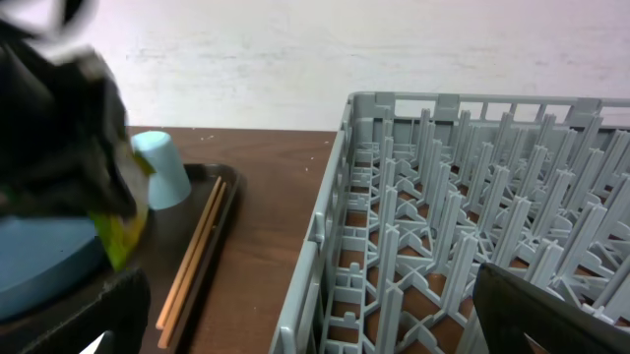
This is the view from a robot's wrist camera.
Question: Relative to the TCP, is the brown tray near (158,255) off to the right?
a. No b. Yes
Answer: a

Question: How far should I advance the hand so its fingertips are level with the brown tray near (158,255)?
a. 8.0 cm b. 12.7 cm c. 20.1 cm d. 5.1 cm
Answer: c

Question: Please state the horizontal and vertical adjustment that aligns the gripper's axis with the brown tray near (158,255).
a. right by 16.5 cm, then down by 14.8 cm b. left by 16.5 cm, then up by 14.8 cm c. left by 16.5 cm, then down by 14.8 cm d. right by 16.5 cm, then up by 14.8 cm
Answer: c

